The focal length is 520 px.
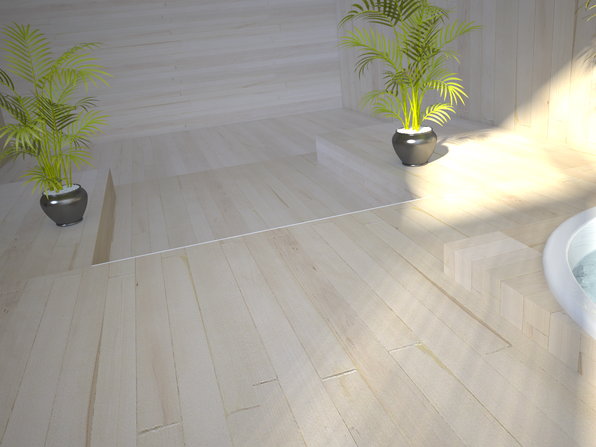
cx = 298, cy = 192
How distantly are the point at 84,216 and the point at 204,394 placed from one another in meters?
2.00

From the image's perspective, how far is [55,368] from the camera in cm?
168

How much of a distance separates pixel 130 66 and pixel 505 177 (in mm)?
5281

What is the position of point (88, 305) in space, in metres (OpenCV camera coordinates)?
(-0.84, 0.45, 2.07)

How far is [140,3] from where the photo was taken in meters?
6.60

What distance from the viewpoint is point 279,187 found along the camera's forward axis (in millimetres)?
4231

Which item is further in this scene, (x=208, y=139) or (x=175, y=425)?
(x=208, y=139)

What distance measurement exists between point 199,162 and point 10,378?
3.79 metres

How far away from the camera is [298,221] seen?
3452mm

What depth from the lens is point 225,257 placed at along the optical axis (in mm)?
2378

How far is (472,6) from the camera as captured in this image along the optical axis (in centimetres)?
442

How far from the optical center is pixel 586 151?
11.2ft

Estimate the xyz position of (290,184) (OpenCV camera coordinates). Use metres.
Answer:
(-0.07, -0.06, 4.27)

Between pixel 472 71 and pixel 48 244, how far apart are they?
12.1ft

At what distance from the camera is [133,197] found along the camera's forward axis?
4365 millimetres

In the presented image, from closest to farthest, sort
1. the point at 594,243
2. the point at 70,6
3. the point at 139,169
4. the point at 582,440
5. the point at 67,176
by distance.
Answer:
the point at 582,440 < the point at 594,243 < the point at 67,176 < the point at 139,169 < the point at 70,6

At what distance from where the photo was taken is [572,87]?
356cm

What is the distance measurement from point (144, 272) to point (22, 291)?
52 cm

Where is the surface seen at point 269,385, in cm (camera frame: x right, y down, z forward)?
(-8, 56, 150)

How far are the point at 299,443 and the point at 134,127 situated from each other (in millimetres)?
6306

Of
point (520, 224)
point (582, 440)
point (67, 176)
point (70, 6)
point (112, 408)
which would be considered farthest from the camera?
point (70, 6)

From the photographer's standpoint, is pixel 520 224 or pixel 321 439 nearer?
pixel 321 439

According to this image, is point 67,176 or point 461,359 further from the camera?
point 67,176
